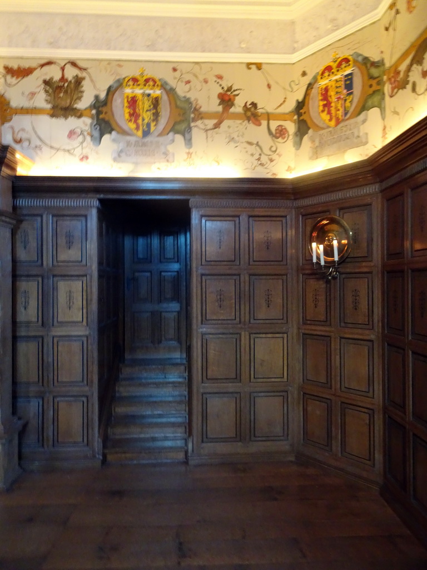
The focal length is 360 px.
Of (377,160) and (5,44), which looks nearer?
(377,160)

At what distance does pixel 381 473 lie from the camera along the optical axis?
2.86 metres

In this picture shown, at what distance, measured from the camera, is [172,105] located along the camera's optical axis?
10.9 ft

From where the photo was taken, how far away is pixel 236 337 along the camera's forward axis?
336 cm

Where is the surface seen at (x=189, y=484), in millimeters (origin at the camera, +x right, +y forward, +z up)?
(-198, 2973, -1668)

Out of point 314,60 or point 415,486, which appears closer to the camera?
point 415,486

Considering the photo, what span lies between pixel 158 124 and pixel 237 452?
315cm

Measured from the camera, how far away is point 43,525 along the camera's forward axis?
2486 millimetres

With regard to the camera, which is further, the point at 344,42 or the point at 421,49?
the point at 344,42

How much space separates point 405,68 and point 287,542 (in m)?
3.41

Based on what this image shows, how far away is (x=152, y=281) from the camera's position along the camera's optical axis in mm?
4449

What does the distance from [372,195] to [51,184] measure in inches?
107

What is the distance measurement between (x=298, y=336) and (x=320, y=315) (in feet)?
1.00

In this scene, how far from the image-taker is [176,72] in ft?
10.9

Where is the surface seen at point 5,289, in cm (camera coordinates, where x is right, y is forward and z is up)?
(-176, 301, -4)

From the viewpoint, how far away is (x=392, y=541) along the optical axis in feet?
7.63

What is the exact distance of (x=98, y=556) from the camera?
2211mm

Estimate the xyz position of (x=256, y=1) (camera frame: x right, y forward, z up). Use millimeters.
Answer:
(389, 3252, 2594)

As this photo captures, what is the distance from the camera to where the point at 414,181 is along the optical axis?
2.39 m

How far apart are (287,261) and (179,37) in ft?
7.59

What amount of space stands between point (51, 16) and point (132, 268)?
258 centimetres
